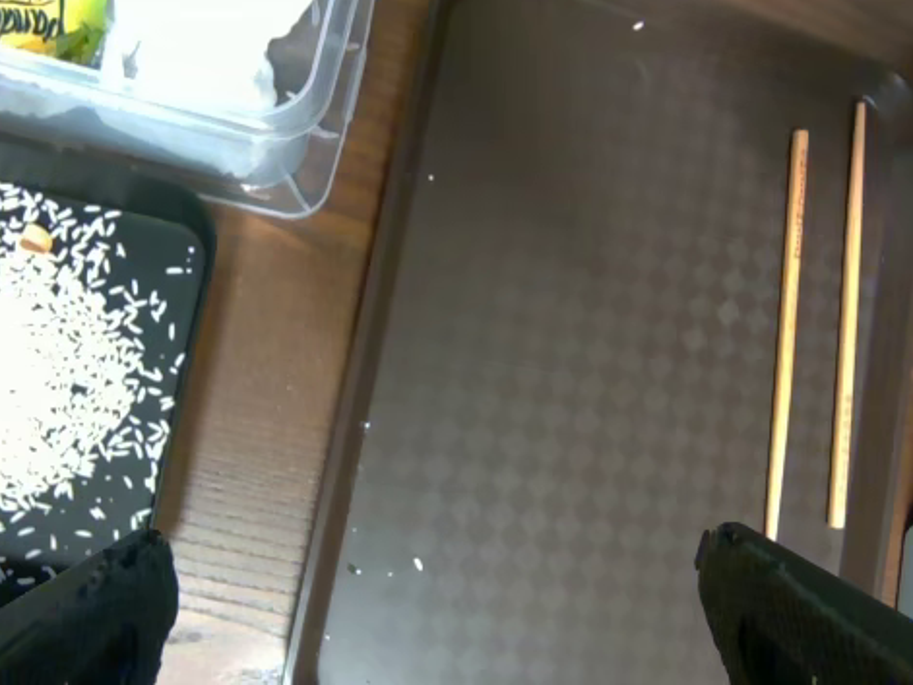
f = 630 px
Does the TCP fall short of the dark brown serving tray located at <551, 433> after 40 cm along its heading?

No

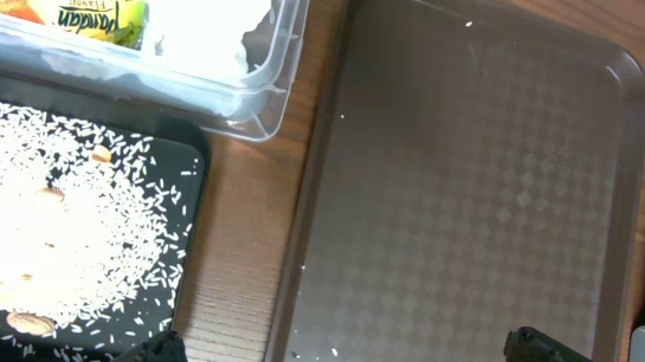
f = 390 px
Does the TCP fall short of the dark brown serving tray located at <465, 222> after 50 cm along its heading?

No

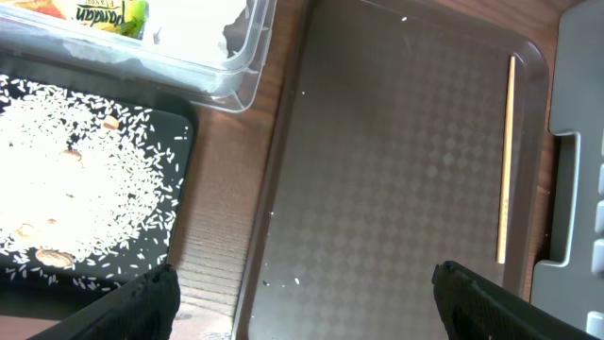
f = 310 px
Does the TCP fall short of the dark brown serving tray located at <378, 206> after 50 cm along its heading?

No

